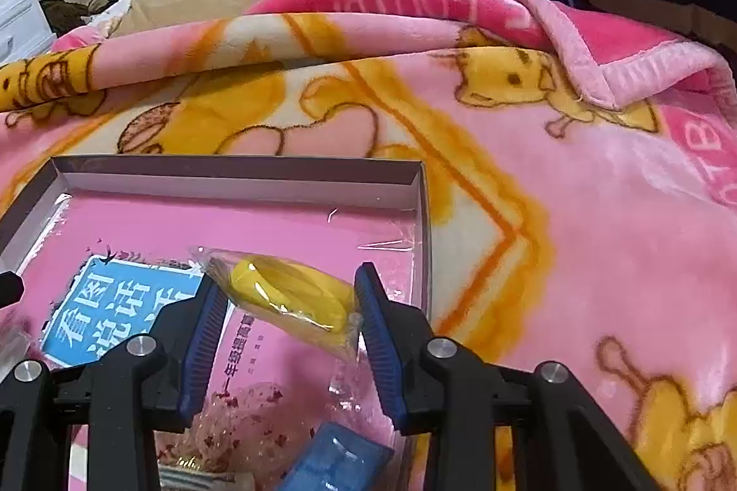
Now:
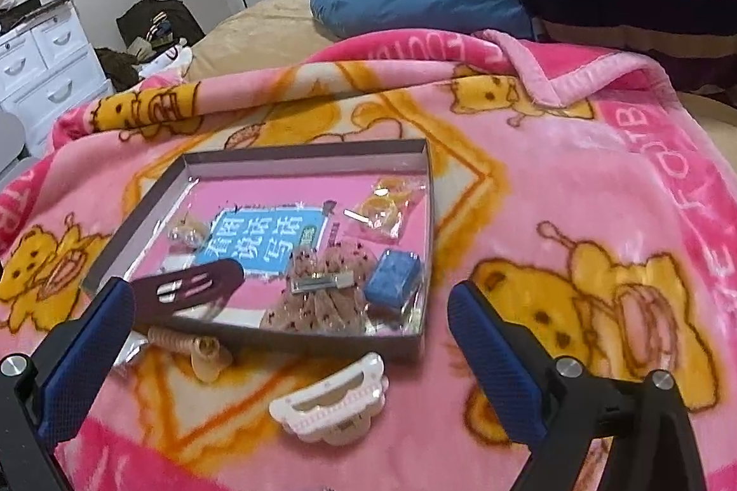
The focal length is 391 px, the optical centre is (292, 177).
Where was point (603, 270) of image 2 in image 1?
[676, 428]
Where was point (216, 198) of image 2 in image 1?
[88, 232]
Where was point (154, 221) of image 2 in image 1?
[12, 262]
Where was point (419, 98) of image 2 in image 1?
[407, 73]
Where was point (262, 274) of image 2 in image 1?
hidden
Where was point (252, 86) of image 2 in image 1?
[163, 49]
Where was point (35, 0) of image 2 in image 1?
out of view
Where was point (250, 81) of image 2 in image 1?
[160, 42]
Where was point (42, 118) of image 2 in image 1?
out of view
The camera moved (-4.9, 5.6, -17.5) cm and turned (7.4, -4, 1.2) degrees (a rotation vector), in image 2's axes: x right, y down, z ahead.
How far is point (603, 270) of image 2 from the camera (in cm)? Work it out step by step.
Match in image 1: (676, 428)
Lens distortion: too large to triangulate
Estimated depth ≈ 22.9 cm
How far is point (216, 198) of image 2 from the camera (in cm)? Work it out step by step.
Match in image 1: (88, 232)
Lens distortion: too large to triangulate
Estimated depth ≈ 45.5 cm
